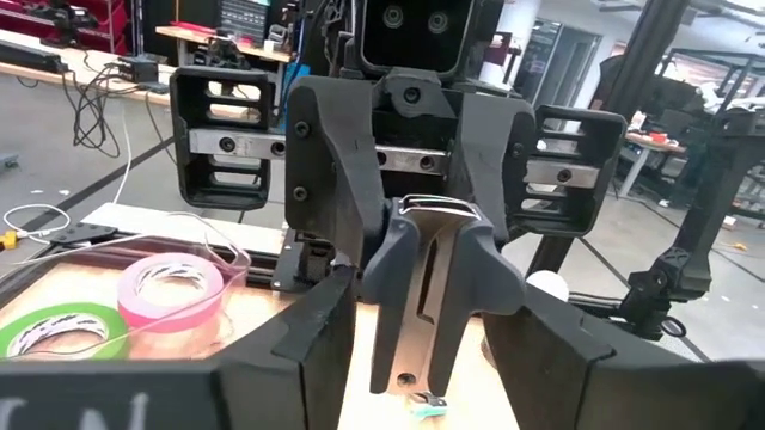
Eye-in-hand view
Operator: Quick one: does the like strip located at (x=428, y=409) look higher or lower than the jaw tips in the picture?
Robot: lower
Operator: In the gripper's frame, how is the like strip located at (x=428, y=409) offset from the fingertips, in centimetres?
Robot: 4.0cm to the right, 31.8cm down, 26.1cm forward
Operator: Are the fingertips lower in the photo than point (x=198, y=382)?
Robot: no
